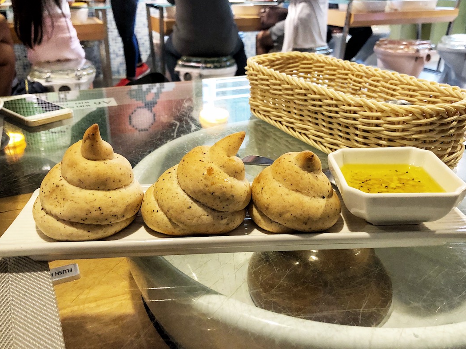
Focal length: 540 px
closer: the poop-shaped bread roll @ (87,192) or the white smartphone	poop-shaped bread roll
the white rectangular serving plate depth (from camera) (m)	0.360
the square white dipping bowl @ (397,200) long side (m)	0.091
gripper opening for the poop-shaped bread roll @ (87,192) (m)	0.074
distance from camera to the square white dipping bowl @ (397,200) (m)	0.359
